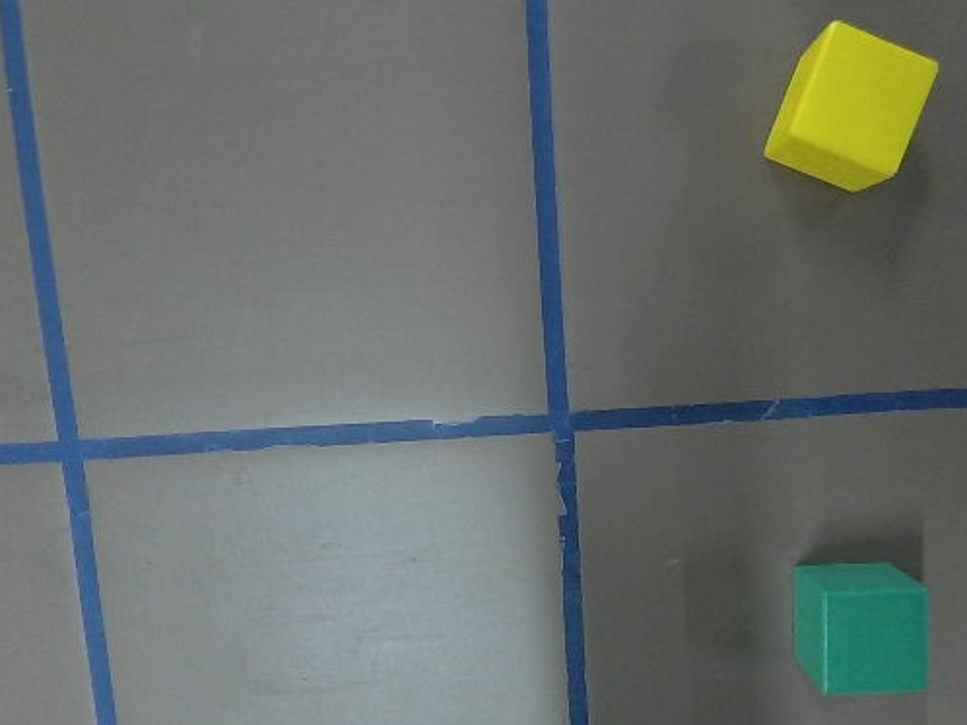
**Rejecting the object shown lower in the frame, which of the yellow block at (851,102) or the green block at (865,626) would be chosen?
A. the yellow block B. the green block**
A

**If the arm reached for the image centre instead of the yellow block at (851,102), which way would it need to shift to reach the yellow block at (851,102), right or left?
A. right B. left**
A

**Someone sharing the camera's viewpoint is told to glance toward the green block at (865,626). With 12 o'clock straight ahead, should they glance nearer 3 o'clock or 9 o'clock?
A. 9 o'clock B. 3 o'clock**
B

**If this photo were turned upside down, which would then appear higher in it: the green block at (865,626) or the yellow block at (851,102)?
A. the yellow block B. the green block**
B

